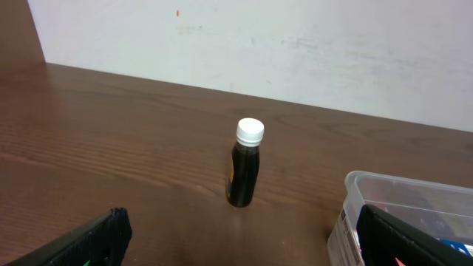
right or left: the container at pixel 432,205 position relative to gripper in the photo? right
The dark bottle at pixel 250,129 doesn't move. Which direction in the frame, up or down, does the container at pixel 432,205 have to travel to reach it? up
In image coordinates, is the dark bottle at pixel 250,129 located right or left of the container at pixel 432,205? left
